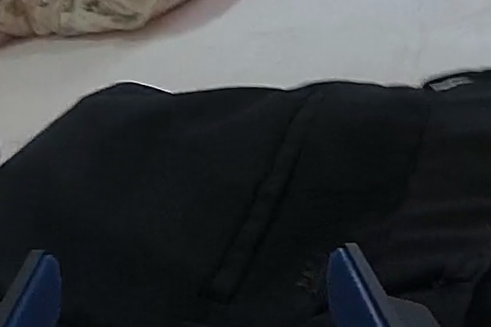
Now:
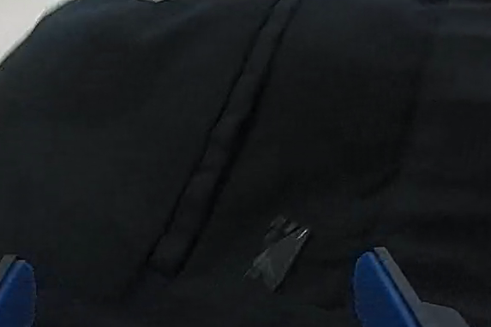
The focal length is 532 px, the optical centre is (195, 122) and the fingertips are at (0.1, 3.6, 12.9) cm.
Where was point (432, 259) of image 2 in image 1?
[428, 283]
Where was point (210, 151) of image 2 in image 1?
[257, 205]
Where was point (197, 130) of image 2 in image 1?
[243, 189]
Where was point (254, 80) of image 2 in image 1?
[292, 149]
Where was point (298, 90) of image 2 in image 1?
[330, 157]
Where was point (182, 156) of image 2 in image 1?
[230, 209]
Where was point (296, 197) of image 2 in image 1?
[329, 238]
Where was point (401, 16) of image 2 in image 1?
[405, 98]
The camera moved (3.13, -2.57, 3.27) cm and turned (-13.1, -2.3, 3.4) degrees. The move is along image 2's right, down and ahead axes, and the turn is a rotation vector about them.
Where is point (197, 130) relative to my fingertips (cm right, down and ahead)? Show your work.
Match in image 1: (243, 189)
Lens distortion: small
Corrected for the turn = (243, 189) rotated by (13.1, 2.3, -3.4) degrees = (265, 63)
Parallax in x = 265 - 197 = 68 px
Pixels from centre = 265 - 195 = 70 px
Depth = (focal length × move right - pixels from centre × move ahead) / parallax = (532 × 3.13 - 70 × 3.27) / 68 = (1665.16 - 228.9) / 68 = 1436.26 / 68 = 21.1 cm
Right of the camera = (x - centre x) × depth / focal length = (197 - 195) × 21.1 / 532 = 0.1 cm
Down from the camera = (y - centre y) × depth / focal length = (130 - 122) × 21.1 / 532 = 0.3 cm
Offset = (right, down, depth) - fingertips = (0.1, 0.3, 21.1) - (0.1, 3.6, 12.9) = (0.0, -3.3, 8.2) cm
If I closed now, would that point be between the fingertips? no
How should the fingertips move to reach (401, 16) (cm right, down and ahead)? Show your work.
Match in image 1: (405, 98)
Lens distortion: too large to triangulate
Estimated depth ≈ 18.5 cm
Right of the camera ≈ 7.7 cm
Down from the camera ≈ -4.0 cm
Offset = (right, down, depth) - fingertips = (7.7, -4.0, 18.5) - (0.1, 3.6, 12.9) = (7.6, -7.6, 5.6) cm
If I closed now, would that point be between the fingertips? no
